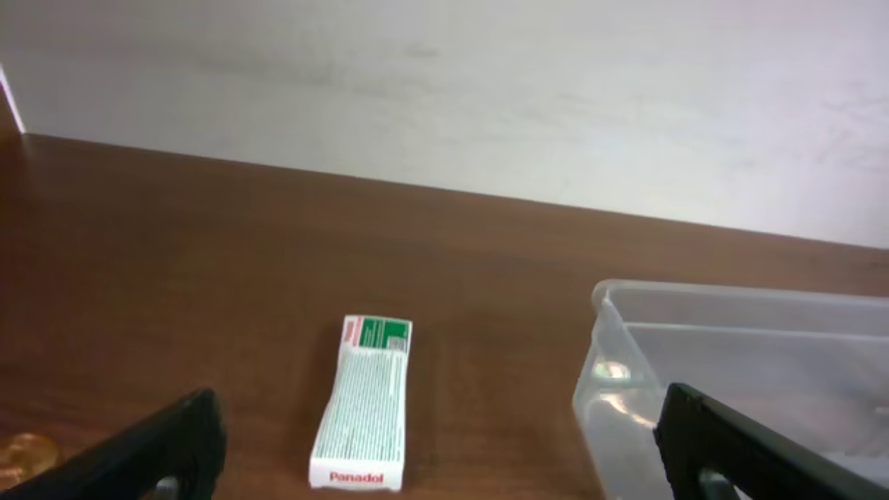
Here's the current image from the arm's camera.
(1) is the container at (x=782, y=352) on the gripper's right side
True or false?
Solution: true
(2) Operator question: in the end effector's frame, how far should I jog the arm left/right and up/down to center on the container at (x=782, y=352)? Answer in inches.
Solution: right by 10.2 inches, down by 5.8 inches
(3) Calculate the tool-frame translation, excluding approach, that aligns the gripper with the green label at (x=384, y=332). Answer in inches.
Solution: left by 1.7 inches, down by 4.8 inches
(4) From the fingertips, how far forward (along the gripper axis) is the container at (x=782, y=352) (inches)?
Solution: 8.0 inches
